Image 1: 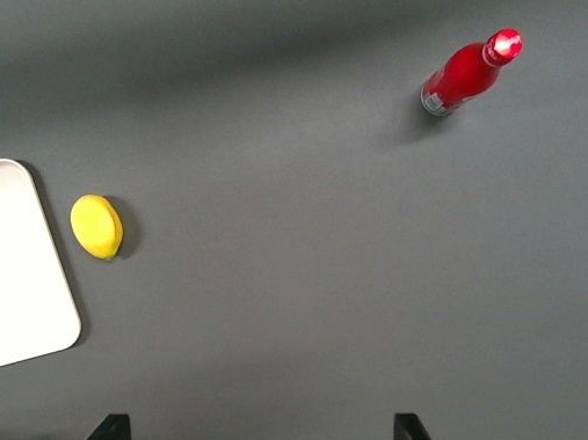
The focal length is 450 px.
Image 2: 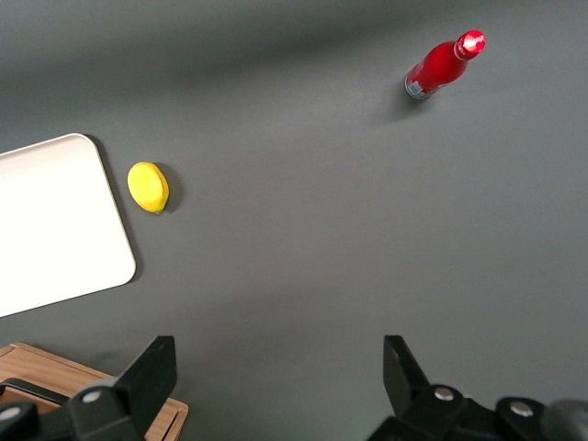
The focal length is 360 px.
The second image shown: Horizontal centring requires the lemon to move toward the right.
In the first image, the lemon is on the left.
